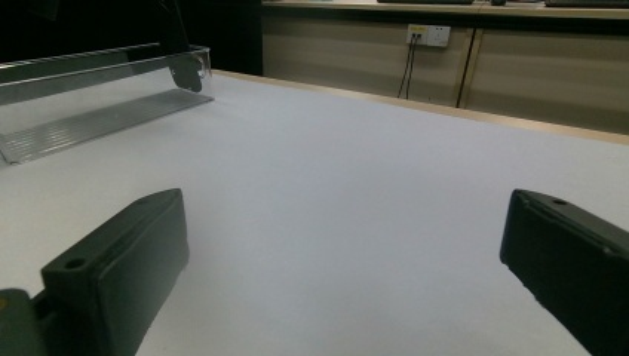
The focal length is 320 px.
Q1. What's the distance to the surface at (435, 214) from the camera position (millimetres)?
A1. The estimated depth of the surface at (435, 214) from the camera is 240 mm.

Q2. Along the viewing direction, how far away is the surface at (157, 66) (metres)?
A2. In this image, the depth of the surface at (157, 66) is roughly 0.391 m.

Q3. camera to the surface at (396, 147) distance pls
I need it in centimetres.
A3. Along the camera's viewing axis, the surface at (396, 147) is 33.9 cm out.

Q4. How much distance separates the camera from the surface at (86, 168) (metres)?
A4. The surface at (86, 168) sits 0.303 m from the camera.

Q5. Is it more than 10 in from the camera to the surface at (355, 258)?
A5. no

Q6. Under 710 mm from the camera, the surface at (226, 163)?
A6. yes

